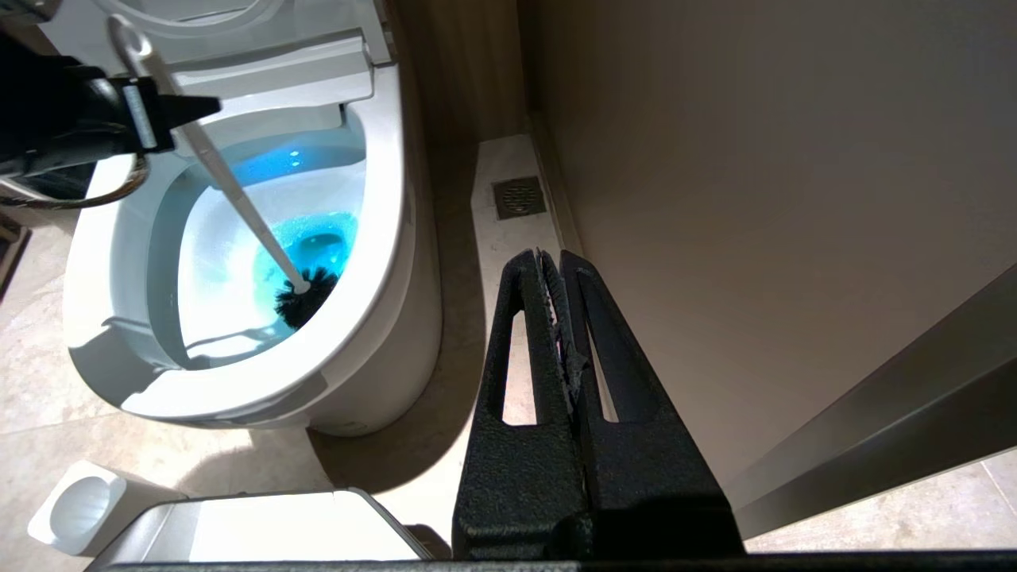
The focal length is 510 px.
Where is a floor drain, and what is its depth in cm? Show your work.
Location: (520, 197)
Edge pixels: (495, 201), (542, 193)
Apparent span = √((542 − 495)² + (201 − 193)²) = 48 px
Actual span ≈ 10.1 cm
Depth = focal length × actual span / apparent span = 510 × 10.1 / 48 = 107.3 cm
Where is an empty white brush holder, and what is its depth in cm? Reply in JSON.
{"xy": [80, 504], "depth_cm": 69.6}
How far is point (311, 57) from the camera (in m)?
0.634
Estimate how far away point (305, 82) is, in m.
0.645
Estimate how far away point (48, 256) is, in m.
1.121
